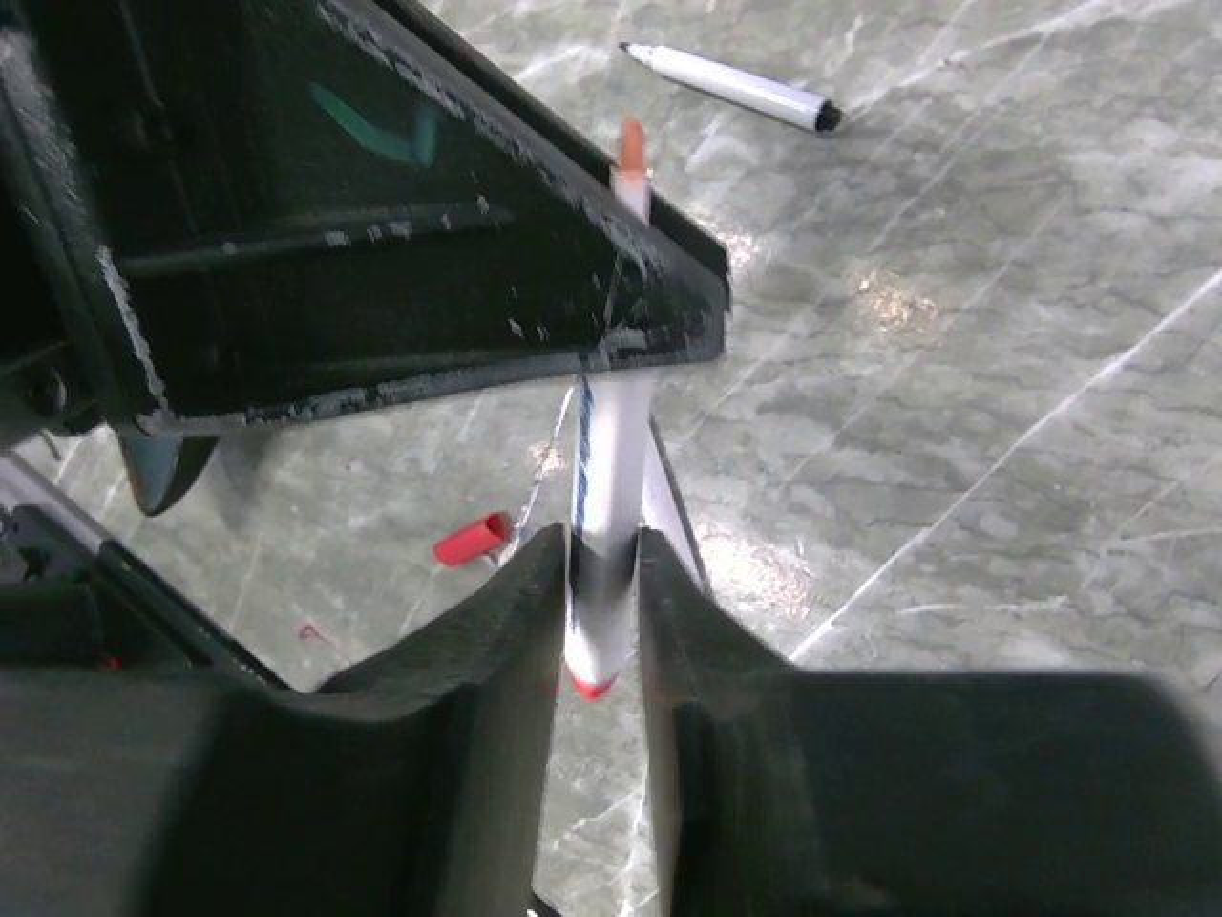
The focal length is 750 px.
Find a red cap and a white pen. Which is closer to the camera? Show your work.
Red cap: at (485, 533), depth ≈ 29.5 cm
White pen: at (804, 109), depth ≈ 23.6 cm
Compare the depths: 23.6 < 29.5
Closer to the camera: white pen
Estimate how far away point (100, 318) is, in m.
0.097
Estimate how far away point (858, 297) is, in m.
0.236
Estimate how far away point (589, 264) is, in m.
0.108
